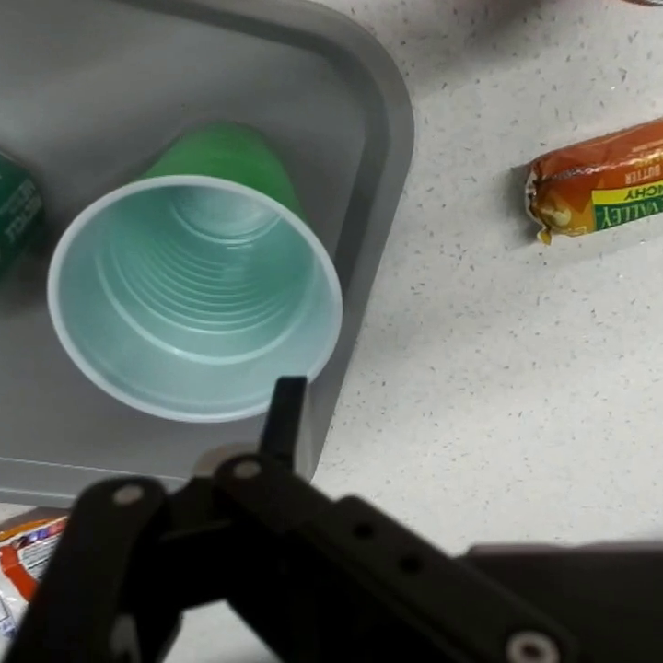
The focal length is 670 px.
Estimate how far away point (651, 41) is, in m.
0.30
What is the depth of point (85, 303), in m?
0.23
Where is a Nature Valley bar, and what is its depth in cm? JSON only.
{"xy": [644, 171], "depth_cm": 31.0}
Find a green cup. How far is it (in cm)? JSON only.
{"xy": [193, 296], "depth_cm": 28.3}
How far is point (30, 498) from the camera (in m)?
0.39
